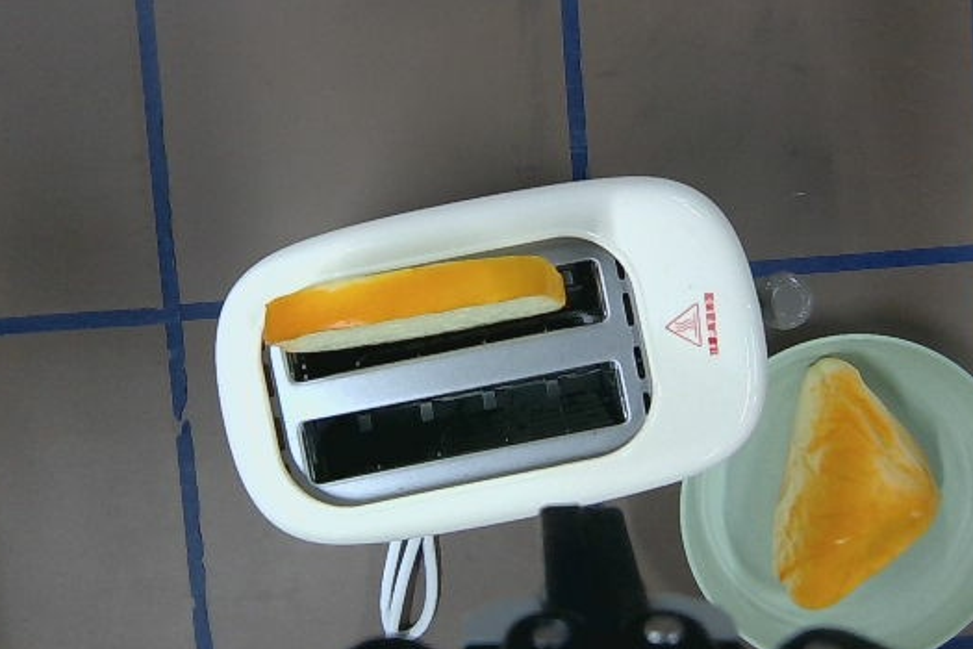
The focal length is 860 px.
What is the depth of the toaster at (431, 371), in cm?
34.2
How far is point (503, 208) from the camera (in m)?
0.347
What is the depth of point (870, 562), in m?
0.480
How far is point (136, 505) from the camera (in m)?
0.515
